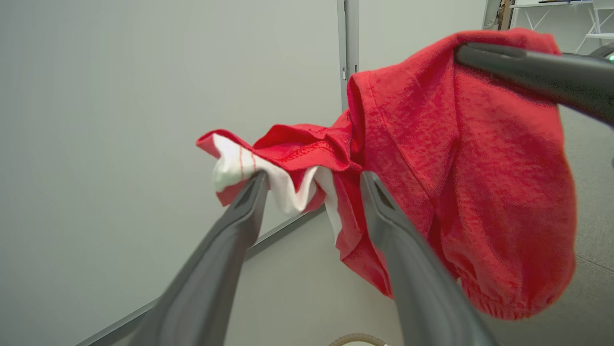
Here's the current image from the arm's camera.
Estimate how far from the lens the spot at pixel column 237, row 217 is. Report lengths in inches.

I'd estimate 3.0 inches.

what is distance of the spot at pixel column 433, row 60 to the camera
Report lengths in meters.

It's roughly 0.116 meters from the lens.

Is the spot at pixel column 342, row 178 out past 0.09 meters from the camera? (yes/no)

Yes

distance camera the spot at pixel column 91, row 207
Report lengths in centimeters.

Roughly 41.1 centimeters from the viewpoint.

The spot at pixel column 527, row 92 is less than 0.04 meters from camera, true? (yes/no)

No

